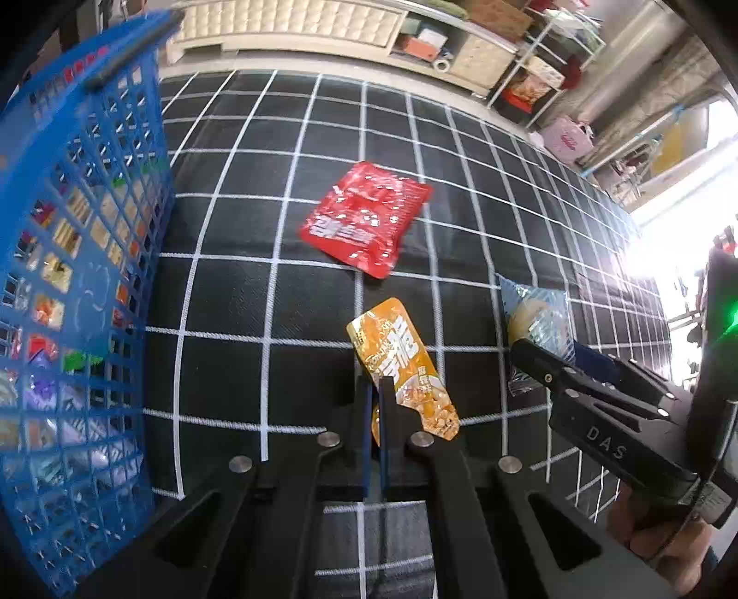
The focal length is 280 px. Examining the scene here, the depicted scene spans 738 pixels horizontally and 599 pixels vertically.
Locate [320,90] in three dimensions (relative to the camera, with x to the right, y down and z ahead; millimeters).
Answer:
(-52, -215, 216)

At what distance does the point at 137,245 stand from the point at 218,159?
3.88 inches

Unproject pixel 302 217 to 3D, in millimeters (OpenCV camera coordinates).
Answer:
(-44, -57, 167)

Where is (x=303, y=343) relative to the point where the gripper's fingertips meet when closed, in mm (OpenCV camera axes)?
(-37, -16, 15)

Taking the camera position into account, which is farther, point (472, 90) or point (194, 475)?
point (472, 90)

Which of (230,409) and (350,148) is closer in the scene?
(230,409)

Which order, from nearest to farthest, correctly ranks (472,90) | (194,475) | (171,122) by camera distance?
1. (194,475)
2. (171,122)
3. (472,90)

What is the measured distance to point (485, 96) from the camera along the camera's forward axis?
1.11 meters

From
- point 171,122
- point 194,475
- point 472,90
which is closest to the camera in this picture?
point 194,475

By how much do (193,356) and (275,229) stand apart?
0.09 meters

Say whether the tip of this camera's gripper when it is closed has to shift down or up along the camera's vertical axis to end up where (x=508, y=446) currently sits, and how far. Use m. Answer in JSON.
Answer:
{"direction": "down", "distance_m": 0.058}

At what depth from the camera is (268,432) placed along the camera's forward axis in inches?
4.97

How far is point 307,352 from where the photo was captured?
0.474 ft

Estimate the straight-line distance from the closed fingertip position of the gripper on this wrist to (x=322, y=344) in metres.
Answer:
0.04

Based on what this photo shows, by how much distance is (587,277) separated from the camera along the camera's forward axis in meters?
0.24

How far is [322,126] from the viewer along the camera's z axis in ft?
0.65

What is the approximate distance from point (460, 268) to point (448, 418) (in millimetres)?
105

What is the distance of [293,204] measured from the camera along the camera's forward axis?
0.17m

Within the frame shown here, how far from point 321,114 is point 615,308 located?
1.266ft

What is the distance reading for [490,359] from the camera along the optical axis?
17.5 centimetres

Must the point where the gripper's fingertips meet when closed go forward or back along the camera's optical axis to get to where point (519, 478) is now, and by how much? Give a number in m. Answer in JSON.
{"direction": "back", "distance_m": 0.074}

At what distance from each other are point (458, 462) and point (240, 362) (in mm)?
114

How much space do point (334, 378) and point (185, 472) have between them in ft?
0.33

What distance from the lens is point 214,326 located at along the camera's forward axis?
13.4 cm

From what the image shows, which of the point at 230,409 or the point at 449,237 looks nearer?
the point at 230,409

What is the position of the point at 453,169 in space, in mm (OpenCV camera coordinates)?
(71, -124, 224)

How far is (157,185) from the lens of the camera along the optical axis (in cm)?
11.3
